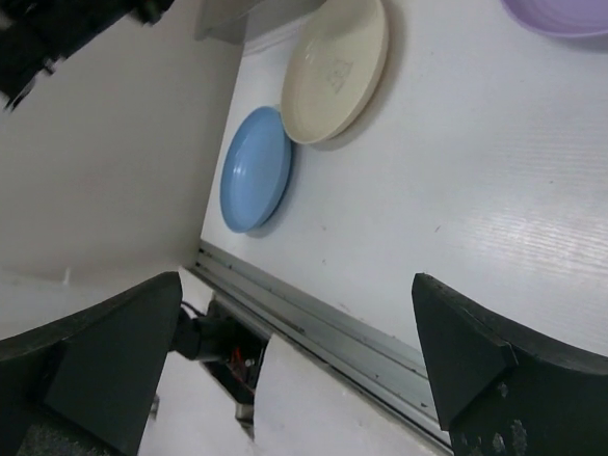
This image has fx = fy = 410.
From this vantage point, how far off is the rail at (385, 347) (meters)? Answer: 0.386 meters
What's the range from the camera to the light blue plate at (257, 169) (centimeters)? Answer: 65.1 centimeters
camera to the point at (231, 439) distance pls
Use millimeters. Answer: 586 millimeters
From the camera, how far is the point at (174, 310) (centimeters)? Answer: 14.3 centimeters
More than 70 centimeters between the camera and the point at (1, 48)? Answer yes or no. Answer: no
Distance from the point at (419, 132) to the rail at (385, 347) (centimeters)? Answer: 20.9 centimeters
